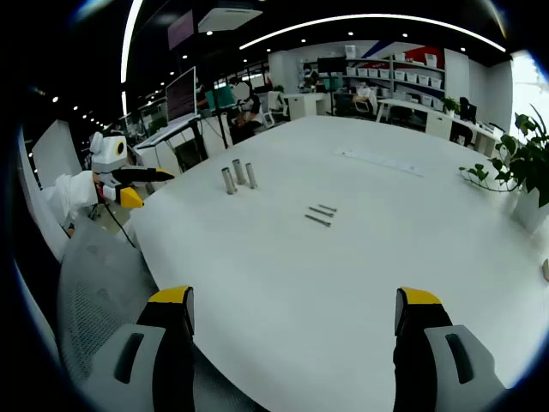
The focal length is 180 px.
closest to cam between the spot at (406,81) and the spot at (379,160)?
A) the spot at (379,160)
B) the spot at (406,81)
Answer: A
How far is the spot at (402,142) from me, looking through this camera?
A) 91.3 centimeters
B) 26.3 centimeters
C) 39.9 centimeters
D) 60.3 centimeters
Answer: D
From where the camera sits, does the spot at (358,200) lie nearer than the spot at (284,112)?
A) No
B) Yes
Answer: B
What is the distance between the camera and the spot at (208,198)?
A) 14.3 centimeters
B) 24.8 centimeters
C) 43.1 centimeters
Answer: C
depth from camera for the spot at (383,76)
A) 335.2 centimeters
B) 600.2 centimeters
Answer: A
